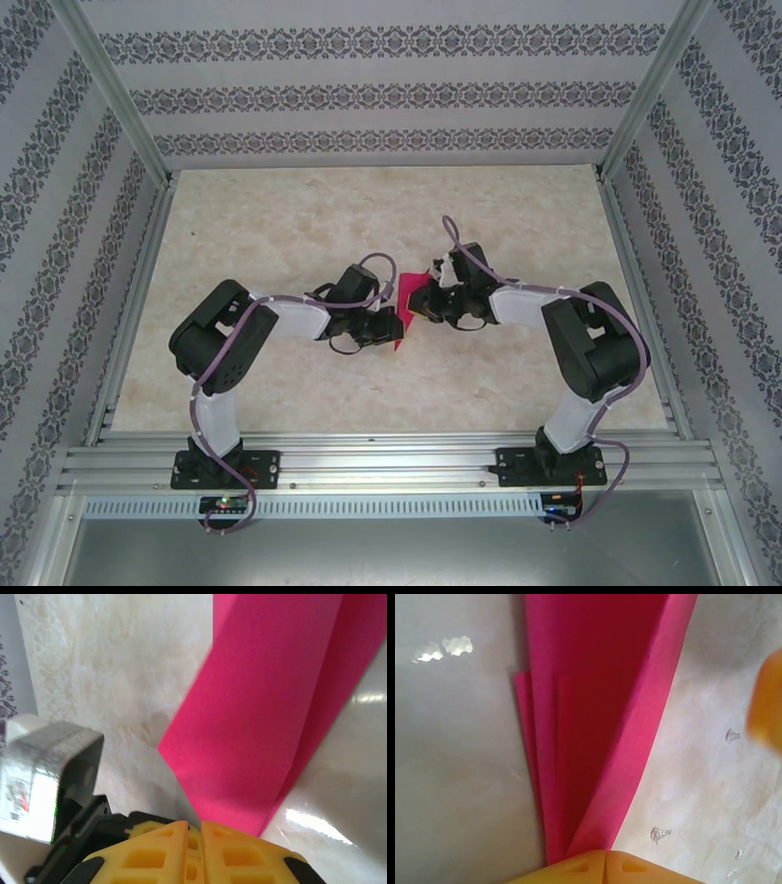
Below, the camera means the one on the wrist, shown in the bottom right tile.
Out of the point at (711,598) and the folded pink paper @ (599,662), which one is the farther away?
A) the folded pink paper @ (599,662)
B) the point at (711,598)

B) the point at (711,598)

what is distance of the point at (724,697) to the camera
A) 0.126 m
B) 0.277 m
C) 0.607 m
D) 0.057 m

A) 0.126 m

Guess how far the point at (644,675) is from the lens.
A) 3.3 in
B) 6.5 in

A) 3.3 in

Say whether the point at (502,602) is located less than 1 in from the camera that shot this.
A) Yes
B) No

B) No

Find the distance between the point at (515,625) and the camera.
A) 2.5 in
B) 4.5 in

A) 2.5 in

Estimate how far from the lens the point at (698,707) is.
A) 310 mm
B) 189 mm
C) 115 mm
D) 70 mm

C) 115 mm

